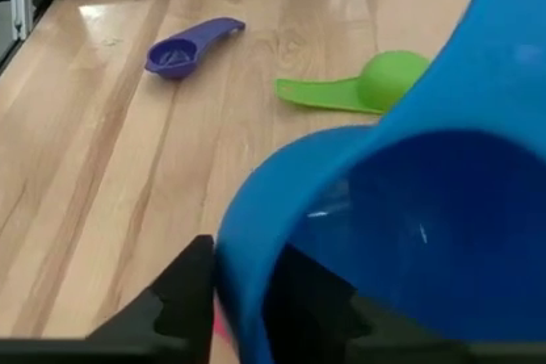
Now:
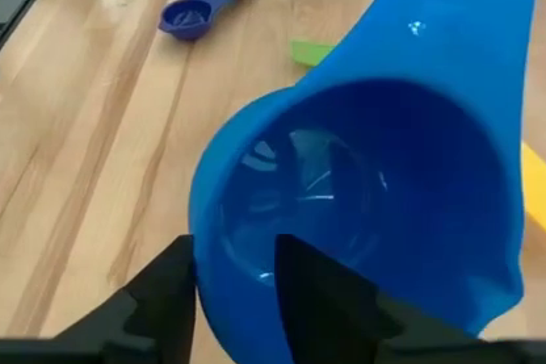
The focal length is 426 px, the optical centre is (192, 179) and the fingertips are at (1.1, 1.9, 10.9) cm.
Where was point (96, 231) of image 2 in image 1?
[82, 276]
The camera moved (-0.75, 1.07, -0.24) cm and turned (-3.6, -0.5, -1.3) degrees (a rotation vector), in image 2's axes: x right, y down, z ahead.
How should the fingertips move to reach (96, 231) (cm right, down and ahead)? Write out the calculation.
In image 1: (82, 276)
Lens distortion: small
With the camera's turn undone = (82, 276) rotated by (3.6, 0.5, 1.3) degrees = (85, 246)
Shift in y = 246 - 231 = 15 px
Pixels from centre = 246 - 179 = 67 px
Depth = (focal length * move down - pixels from centre * move ahead) / shift = (426 * 1.07 - 67 * (-0.24)) / 15 = (455.82 - (-16.08)) / 15 = 471.9 / 15 = 31.5 cm
Right of the camera = (x - centre x) * depth / focal length = (96 - 192) * 31.5 / 426 = -7.1 cm
Down from the camera = (y - centre y) * depth / focal length = (231 - 179) * 31.5 / 426 = 3.8 cm
From the fingertips = (right, down, depth) - fingertips = (-7.1, 3.8, 31.5) - (1.1, 1.9, 10.9) = (-8.2, 1.9, 20.6) cm
If I closed now, would that point be between the fingertips? no
